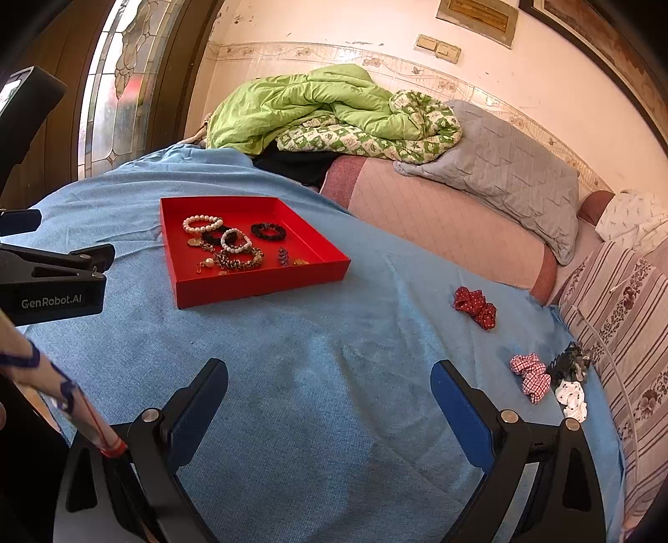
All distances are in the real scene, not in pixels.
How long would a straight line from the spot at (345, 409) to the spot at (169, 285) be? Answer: About 22.7cm, straight-line.
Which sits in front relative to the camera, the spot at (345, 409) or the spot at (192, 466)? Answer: The spot at (192, 466), by the look of it.
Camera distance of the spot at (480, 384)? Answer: Around 27.2cm.
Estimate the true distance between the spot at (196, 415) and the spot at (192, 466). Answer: My estimate is 10.0cm.
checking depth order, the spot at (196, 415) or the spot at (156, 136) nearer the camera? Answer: The spot at (196, 415) is closer to the camera.
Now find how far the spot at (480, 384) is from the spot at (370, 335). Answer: Approximately 16.3cm.
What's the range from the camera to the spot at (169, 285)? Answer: It's about 25.0cm away.
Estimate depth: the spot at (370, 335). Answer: 29.3cm.
